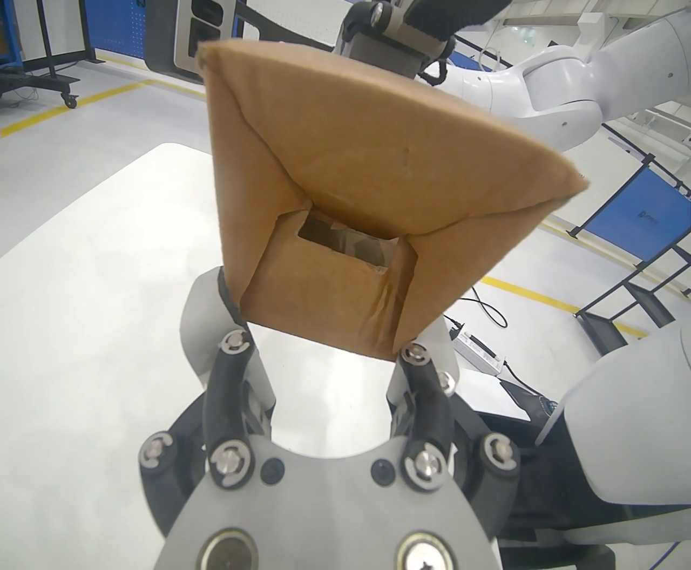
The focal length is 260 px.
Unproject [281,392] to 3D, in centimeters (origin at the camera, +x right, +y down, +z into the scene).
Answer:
(-5.2, 11.0, 27.7)

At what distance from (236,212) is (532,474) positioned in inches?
31.96

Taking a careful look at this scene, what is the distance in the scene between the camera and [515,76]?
0.277m

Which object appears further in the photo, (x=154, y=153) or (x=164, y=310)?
(x=154, y=153)

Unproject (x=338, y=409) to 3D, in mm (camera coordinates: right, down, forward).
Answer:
(10, 133, 286)

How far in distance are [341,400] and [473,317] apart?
1414 millimetres

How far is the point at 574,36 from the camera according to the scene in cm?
339.1

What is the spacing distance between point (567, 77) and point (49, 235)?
2.109ft

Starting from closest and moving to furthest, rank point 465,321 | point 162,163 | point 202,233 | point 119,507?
1. point 119,507
2. point 202,233
3. point 162,163
4. point 465,321

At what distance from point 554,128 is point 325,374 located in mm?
393

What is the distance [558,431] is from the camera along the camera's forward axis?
18.16 inches

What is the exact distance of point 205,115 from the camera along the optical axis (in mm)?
2116

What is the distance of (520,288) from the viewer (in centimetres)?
182.8

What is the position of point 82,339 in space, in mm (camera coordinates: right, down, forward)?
(-244, 49, 240)

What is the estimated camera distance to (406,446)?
2.44 inches

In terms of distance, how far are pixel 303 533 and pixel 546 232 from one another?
3.711 metres

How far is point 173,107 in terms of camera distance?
204.1cm

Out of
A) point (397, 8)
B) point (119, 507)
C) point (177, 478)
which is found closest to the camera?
point (177, 478)

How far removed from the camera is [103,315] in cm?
26.3

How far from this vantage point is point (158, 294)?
300 mm

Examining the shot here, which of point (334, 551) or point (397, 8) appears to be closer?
point (334, 551)

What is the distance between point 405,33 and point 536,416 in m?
0.888

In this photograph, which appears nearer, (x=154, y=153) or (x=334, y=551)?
(x=334, y=551)
